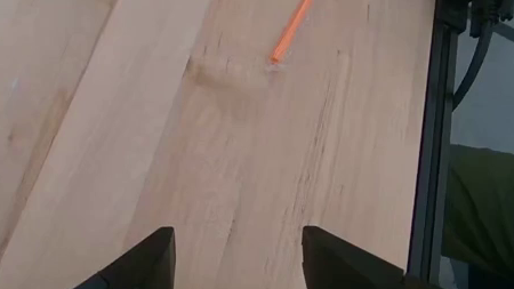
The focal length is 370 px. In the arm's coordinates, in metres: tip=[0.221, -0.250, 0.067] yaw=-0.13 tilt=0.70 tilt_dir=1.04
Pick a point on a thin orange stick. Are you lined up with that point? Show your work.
Thin orange stick: at (299, 14)
Spot straight below the gripper: (182, 263)
Gap right in the image ≈ 0.068 m
Gap up in the image ≈ 0.151 m
Image right, in the arm's axes = (cos(yaw), sin(yaw)) = (cos(-0.13), sin(-0.13)) = (0.992, -0.130)
Image up, in the arm's axes = (-sin(yaw), cos(yaw)) = (0.130, 0.992)
Move = gap right · image right + gap up · image up = 0.068 · (0.992, -0.130) + 0.151 · (0.130, 0.992) = (0.087, 0.141) m
New position = tip + move = (0.221, -0.250) + (0.087, 0.141) = (0.308, -0.109) m
Length of the move = √(0.087² + 0.141²) = 0.166 m
Lined up (within 0.02 m)? 0.166 ≥ 0.02, so no
